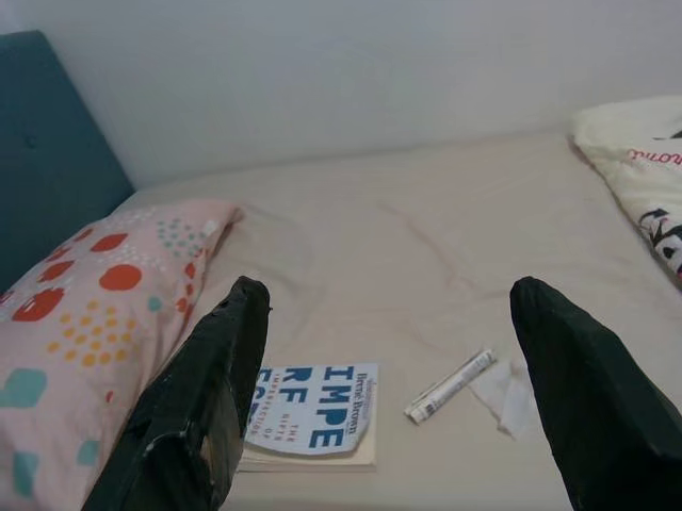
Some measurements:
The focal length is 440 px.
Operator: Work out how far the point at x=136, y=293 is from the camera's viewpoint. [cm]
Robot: Somewhere near 65.9 cm.
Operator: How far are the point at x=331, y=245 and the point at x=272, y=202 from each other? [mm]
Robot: About 246 mm apart.
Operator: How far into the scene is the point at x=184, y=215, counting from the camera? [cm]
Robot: It's 84.0 cm away.
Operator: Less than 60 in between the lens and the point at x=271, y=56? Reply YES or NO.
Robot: YES.
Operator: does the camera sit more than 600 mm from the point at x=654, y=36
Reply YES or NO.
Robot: YES.
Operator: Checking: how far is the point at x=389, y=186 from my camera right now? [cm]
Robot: 96.3 cm or so.
